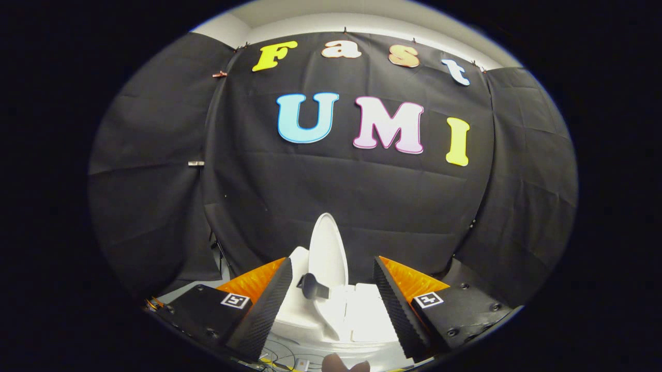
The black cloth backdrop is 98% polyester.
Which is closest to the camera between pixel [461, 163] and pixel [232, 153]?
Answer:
pixel [461, 163]
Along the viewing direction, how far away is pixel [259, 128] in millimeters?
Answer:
835 mm
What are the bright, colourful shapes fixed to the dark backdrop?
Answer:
They are cut-out letters of the alphabet.
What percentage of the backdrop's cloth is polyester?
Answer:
98%
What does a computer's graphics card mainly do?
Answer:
It produces the images that are shown on the screen.
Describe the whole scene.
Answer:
A wide, round fisheye view shows a dark cloth backdrop with colourful letters attached to it. At the bottom, two dark gripper fingers with orange parts reach in from either side. Between them are some white objects, one of them a tall, upright rounded piece.
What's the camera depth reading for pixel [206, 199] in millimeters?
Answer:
851 mm
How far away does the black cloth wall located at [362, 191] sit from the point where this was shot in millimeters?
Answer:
865 mm
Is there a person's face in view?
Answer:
No, there isn't.
